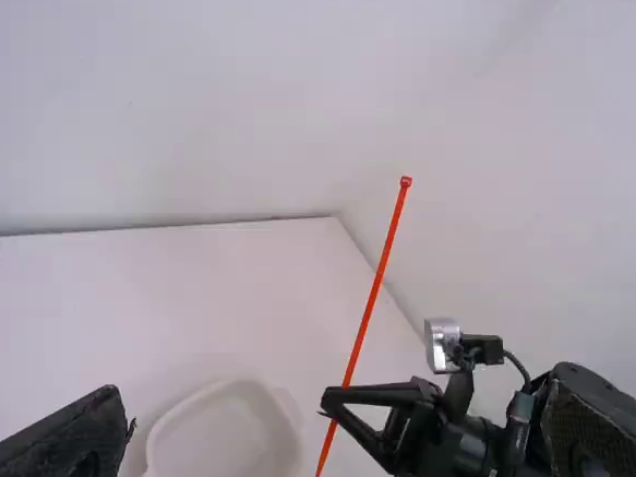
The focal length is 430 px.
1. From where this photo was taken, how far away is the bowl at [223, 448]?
50.1 cm
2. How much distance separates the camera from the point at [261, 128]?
63.5 cm
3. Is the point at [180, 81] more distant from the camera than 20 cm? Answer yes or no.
Yes
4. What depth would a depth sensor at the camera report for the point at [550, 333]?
85.9 cm
